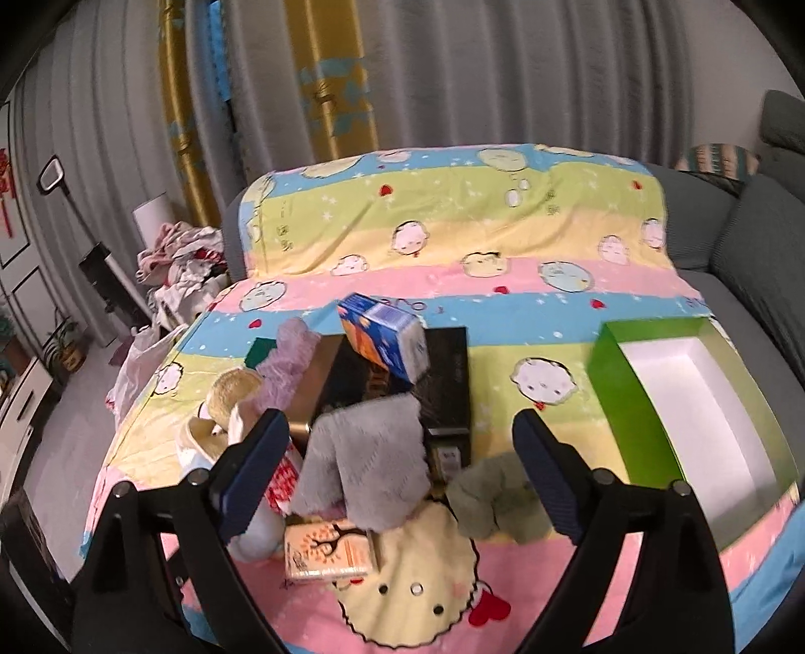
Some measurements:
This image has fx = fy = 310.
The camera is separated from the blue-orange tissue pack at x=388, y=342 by 21.5 centimetres.
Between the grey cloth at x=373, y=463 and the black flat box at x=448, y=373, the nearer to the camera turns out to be the grey cloth.
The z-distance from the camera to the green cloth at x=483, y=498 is 20.0 centimetres.
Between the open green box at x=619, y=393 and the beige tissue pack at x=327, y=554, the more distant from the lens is the open green box.
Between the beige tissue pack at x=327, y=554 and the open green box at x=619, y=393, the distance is 29.9 centimetres.
